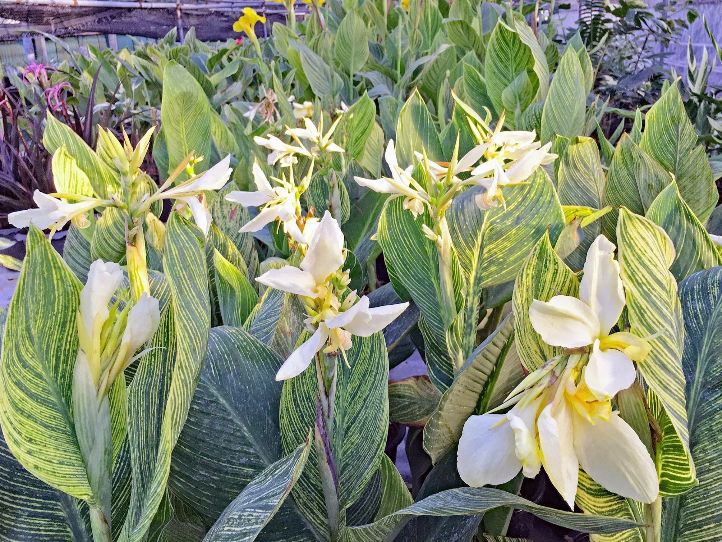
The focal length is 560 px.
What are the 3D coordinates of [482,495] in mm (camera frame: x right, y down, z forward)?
(67, 124, 306)

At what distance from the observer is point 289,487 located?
0.89ft

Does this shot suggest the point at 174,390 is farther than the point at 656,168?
No

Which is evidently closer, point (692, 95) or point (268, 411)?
point (268, 411)

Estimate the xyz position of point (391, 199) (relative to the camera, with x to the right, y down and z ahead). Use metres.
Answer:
(0.03, -0.06, 0.50)

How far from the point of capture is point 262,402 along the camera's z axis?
400 mm

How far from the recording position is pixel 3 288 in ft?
4.05

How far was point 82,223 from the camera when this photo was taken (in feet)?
1.43

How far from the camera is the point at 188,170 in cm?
66

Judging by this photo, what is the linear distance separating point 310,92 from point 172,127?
0.86 m

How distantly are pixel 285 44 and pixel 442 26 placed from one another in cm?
55

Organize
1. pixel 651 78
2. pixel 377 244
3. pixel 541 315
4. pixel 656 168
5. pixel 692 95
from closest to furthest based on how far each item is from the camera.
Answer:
pixel 541 315, pixel 656 168, pixel 377 244, pixel 692 95, pixel 651 78

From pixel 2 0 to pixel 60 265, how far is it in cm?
542

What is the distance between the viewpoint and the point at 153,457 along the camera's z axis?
325mm

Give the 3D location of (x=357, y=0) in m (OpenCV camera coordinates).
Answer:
(-0.02, -1.07, 2.20)

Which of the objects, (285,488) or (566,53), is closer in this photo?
(285,488)

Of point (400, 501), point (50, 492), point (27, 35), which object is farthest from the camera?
point (27, 35)

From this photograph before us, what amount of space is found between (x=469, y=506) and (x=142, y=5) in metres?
6.69

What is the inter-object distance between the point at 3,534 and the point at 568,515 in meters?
0.33

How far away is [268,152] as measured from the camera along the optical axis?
3.54ft

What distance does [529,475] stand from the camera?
25 centimetres

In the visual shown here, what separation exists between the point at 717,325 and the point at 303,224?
1.13 feet

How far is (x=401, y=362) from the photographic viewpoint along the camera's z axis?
0.76 metres
